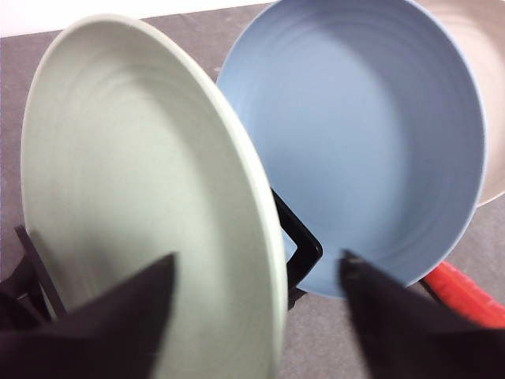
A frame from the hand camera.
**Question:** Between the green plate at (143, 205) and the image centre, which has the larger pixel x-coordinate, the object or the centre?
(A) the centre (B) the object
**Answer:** A

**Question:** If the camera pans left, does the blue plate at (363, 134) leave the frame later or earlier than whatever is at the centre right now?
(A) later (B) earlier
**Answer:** B

